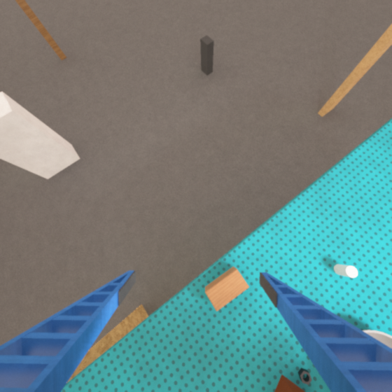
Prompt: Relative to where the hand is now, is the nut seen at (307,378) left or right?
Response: right

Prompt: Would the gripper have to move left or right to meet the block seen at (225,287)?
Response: right

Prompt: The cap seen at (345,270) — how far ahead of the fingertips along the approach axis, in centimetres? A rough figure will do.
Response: roughly 17cm

